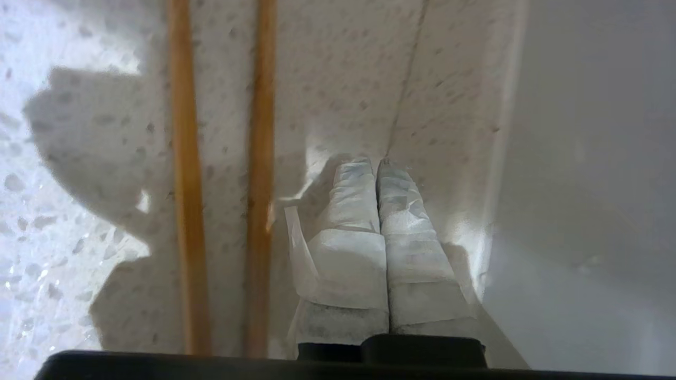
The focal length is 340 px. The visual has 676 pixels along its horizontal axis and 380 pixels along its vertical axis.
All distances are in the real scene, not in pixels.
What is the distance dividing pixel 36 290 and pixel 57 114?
44 millimetres

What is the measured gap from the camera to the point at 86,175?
0.09m

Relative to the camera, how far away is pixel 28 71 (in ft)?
0.27

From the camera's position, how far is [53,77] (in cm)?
8.4

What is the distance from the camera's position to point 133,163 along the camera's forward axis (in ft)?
0.31

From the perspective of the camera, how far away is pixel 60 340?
0.281ft

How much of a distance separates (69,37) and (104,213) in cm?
4.6

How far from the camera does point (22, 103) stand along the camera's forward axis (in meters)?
0.08

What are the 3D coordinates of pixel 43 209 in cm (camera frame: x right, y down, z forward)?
(-7.3, 0.5, 8.3)

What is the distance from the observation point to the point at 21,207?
81 mm

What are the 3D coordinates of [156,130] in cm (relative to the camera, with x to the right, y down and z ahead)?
(-5.2, -1.7, 9.7)

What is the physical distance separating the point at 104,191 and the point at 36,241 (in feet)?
0.06

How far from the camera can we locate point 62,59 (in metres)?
0.09

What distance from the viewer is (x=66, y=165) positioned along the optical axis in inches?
3.36

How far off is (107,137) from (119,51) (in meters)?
0.02

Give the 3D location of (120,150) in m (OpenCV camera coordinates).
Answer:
(-0.060, -0.011, 0.092)
